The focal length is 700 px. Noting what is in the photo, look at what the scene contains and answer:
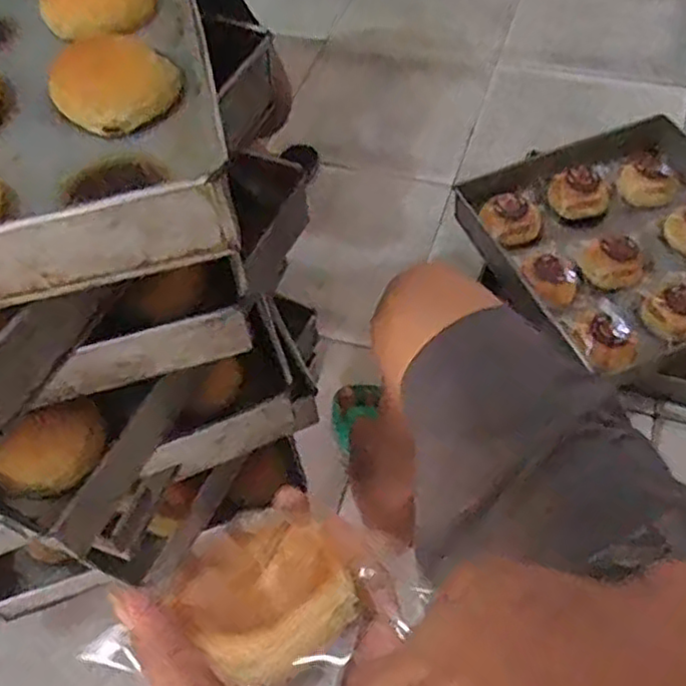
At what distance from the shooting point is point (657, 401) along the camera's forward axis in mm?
1014

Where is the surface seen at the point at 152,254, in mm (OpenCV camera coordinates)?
(-115, -54, 427)

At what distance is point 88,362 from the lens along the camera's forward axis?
52.7 cm

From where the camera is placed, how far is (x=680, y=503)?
44.8 cm

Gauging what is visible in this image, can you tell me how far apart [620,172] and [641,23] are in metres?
0.517

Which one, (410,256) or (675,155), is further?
(410,256)

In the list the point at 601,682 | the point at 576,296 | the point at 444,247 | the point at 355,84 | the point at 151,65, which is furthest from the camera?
the point at 355,84

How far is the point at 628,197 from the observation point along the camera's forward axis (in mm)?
1129

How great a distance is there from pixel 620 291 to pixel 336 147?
0.609 m

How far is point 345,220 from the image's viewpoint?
1275 mm

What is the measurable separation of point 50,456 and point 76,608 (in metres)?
0.458

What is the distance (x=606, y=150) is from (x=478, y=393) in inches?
31.50

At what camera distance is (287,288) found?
1.120 meters

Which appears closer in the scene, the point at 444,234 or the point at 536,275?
the point at 536,275

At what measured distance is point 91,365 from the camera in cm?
53.1

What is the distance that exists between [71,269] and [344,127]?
1022 mm

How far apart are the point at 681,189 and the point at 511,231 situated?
270mm

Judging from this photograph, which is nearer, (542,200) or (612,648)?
(612,648)

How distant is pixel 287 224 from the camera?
27.53 inches

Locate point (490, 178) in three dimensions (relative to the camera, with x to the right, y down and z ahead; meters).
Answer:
(0.234, -0.261, 1.113)

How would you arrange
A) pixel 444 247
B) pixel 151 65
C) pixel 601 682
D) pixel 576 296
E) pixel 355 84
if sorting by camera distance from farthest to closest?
pixel 355 84 > pixel 444 247 > pixel 576 296 > pixel 151 65 > pixel 601 682

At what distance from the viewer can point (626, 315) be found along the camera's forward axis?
3.296 ft

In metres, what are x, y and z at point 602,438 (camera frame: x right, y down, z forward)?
(0.170, 0.063, 0.461)
